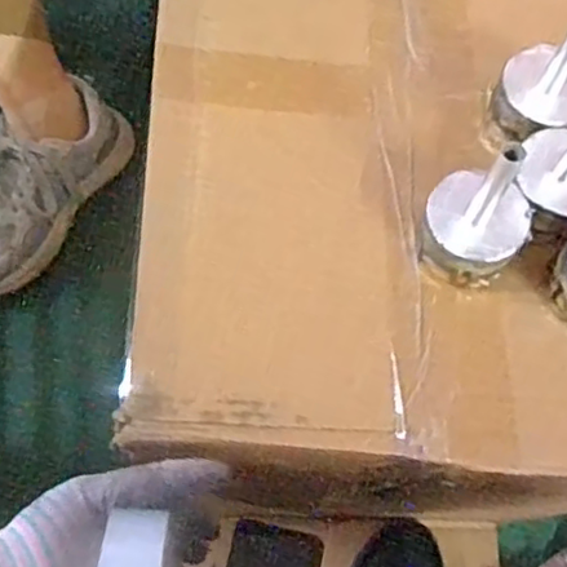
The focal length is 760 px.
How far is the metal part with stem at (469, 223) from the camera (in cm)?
45.0
